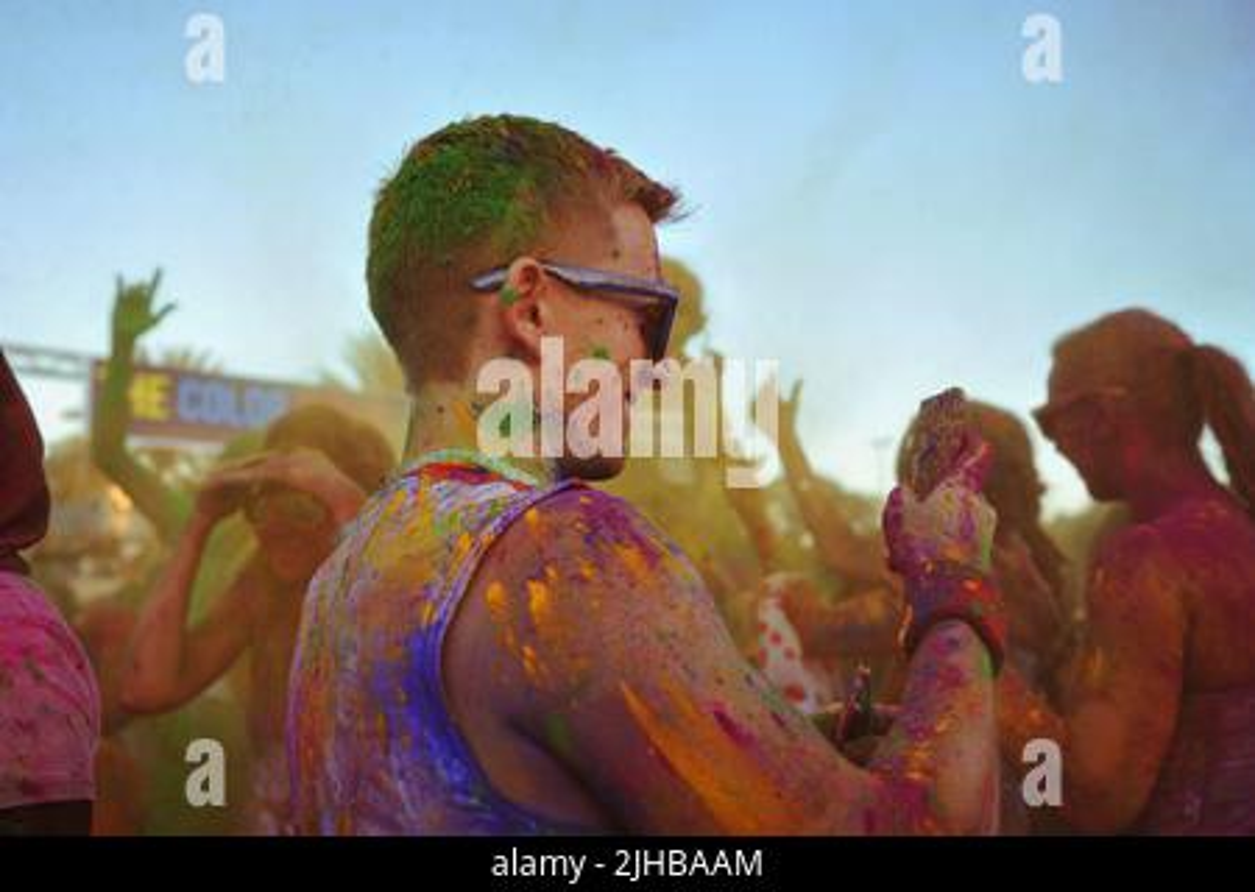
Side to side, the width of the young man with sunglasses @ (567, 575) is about 44.2cm.
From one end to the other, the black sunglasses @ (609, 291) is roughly 13.6cm.
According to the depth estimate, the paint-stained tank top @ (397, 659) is 115.3cm from the camera.
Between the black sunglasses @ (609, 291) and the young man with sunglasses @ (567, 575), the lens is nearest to the young man with sunglasses.
